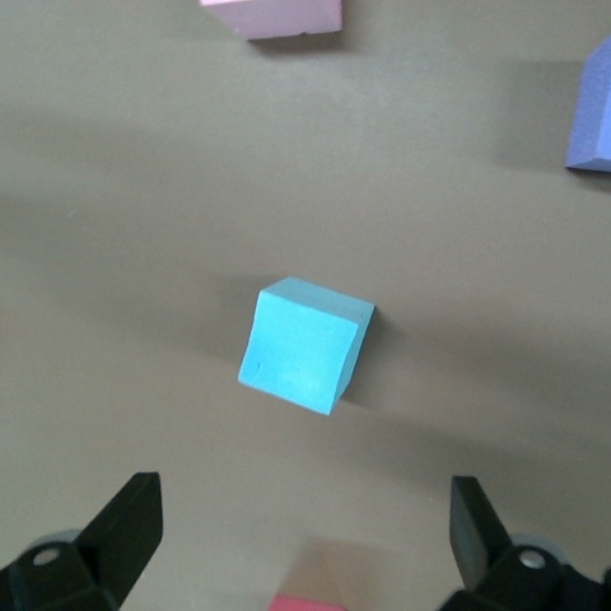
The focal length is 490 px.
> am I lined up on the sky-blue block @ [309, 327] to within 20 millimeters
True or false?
false
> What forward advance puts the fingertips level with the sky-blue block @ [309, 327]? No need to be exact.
The sky-blue block @ [309, 327] is 13 centimeters ahead.
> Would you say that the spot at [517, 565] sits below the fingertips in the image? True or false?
True.
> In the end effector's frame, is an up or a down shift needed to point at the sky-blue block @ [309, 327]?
The gripper should go up.
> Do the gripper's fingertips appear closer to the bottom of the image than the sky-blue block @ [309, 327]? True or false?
True.
